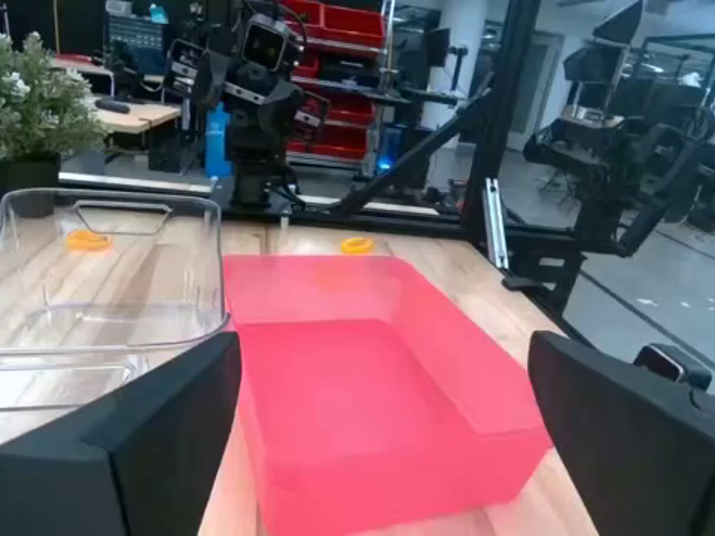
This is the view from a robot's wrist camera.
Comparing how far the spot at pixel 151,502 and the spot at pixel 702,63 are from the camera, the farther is the spot at pixel 702,63.
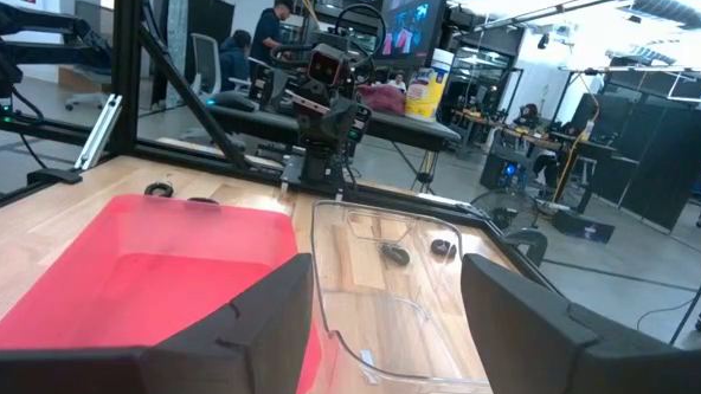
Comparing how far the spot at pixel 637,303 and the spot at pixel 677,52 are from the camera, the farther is the spot at pixel 677,52.
